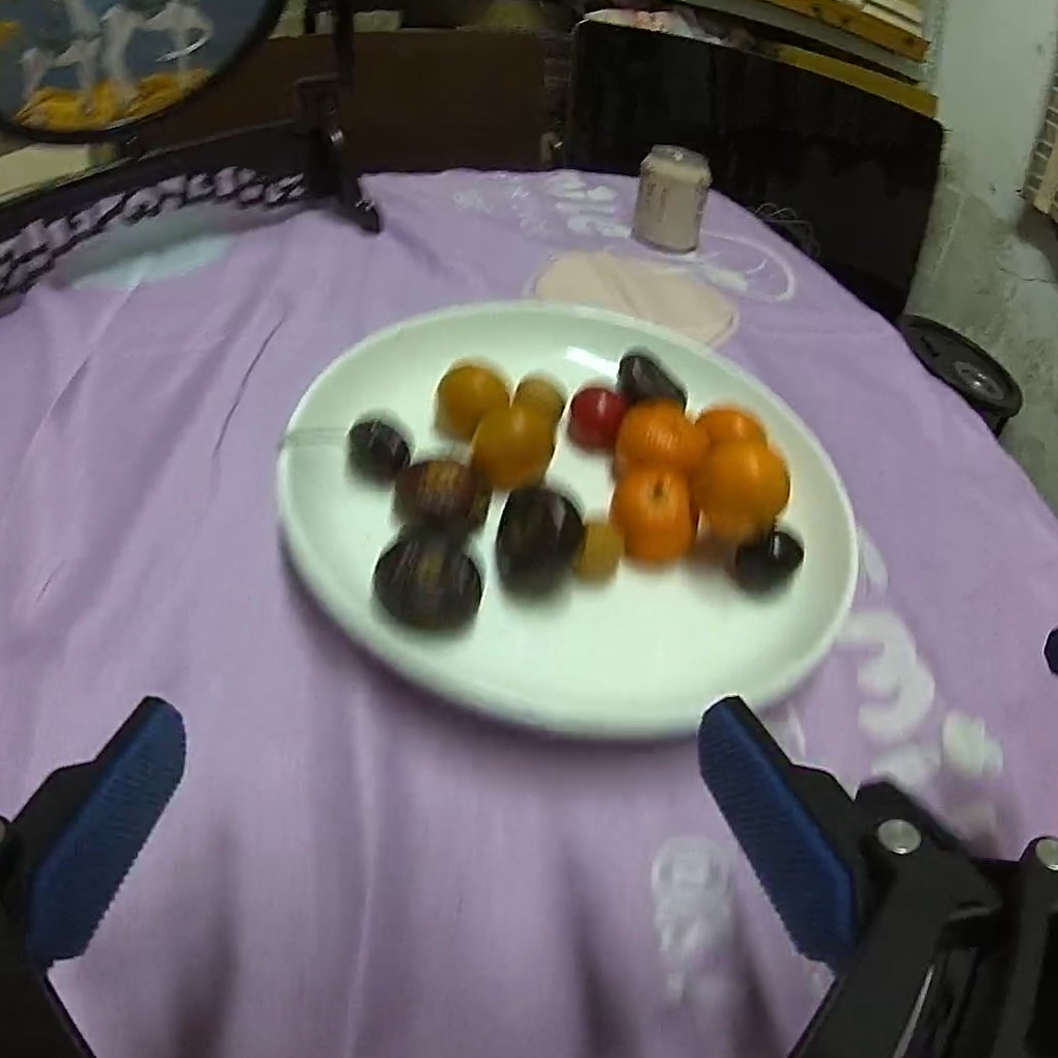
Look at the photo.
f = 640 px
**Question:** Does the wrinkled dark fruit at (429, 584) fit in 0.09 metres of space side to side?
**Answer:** yes

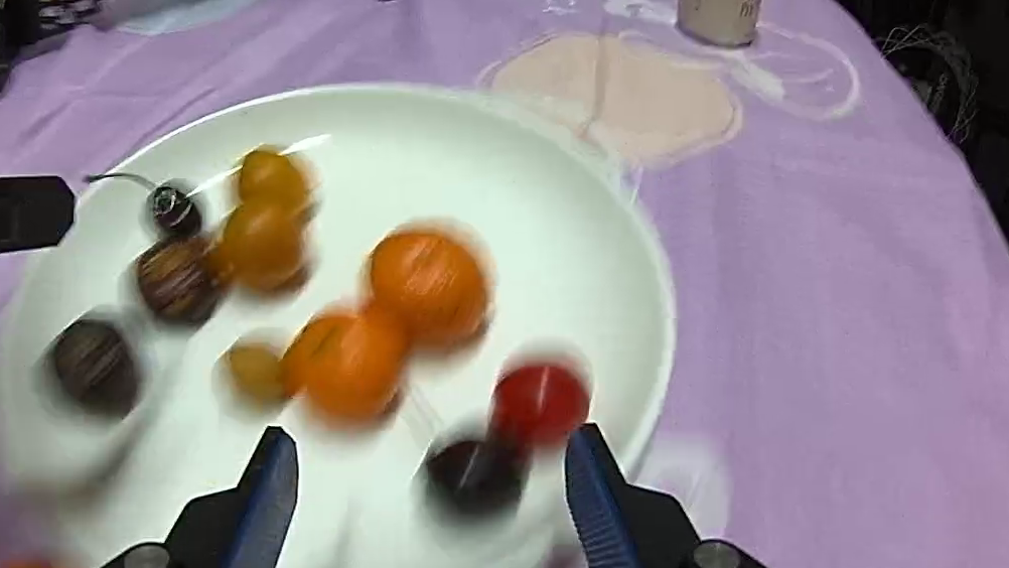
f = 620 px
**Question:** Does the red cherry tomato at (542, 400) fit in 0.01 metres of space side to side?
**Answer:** no

